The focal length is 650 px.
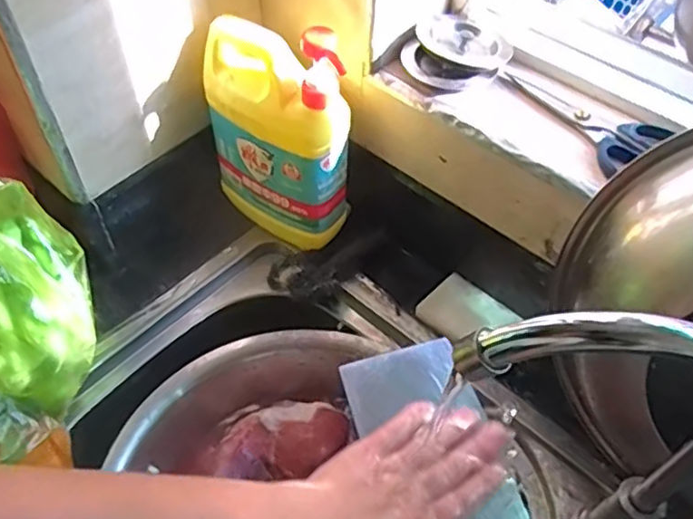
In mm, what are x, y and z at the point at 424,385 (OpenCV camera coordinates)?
(54, 88, 453)

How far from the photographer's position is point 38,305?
491mm

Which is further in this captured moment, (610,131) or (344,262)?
(344,262)

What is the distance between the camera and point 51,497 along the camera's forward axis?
0.294 m

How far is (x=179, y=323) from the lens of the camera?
67.2 centimetres

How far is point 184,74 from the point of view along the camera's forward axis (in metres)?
0.623

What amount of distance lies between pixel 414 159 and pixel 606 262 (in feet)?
0.693

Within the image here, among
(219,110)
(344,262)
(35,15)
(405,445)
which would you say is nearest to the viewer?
(405,445)

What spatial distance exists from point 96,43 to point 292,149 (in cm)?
18.7

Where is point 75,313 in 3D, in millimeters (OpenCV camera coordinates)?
(-232, 47, 546)

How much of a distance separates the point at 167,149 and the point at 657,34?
23.76 inches

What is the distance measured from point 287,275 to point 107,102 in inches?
9.85

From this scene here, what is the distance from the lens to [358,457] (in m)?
0.410

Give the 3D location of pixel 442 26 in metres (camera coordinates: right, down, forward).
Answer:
(0.089, -0.216, 0.610)

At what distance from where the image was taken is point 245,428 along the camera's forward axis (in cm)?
64.3

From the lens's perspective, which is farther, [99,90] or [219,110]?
[219,110]

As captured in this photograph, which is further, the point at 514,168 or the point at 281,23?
the point at 281,23

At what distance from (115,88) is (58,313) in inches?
8.14

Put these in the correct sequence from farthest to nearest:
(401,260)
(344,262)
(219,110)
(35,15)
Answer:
(401,260)
(344,262)
(219,110)
(35,15)

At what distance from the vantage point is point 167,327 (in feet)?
2.183

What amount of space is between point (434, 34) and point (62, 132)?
34.2 cm

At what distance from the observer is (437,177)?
0.621 metres

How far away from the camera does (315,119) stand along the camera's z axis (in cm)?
56.7
